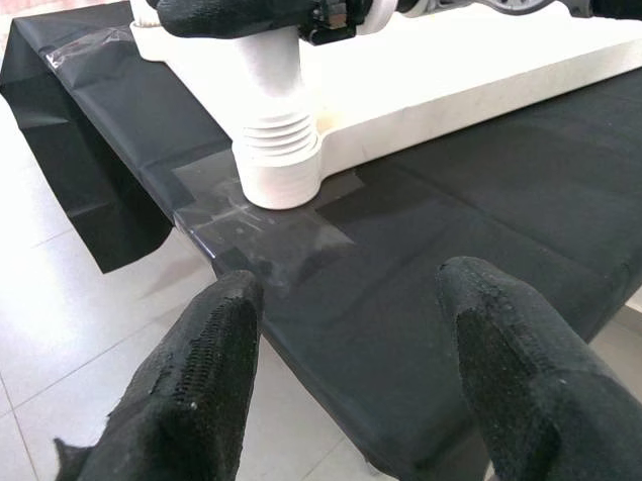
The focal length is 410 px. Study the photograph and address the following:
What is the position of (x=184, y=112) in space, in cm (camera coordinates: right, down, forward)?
(-12.3, -11.6, 37.5)

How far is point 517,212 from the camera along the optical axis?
0.836ft

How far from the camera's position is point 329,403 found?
0.581 ft

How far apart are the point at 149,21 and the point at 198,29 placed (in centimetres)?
32.3

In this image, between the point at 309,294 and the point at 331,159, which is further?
the point at 331,159

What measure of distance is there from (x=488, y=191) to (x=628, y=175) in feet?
0.329

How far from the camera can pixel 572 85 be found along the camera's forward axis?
0.363m

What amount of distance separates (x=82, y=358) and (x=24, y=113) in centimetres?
54.2

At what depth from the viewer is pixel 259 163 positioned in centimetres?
23.7

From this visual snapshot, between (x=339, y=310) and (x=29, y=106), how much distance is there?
2.472ft

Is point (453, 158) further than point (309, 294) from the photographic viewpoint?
Yes

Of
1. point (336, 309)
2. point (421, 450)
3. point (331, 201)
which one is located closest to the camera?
point (421, 450)

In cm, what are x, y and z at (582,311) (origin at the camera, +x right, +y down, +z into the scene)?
(13.3, 3.6, 20.6)

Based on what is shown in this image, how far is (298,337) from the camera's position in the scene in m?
0.195

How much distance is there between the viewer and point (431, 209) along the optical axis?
0.259 meters

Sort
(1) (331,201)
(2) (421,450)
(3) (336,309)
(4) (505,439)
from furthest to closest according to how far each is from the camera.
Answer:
(1) (331,201) → (3) (336,309) → (2) (421,450) → (4) (505,439)

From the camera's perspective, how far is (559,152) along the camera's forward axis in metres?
0.301

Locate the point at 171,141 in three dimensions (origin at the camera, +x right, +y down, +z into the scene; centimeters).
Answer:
(-12.1, -8.1, 33.7)

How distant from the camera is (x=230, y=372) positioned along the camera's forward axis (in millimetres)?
73

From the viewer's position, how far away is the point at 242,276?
9.4 cm

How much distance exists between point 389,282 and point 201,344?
0.157 meters

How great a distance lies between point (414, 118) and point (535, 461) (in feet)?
0.842
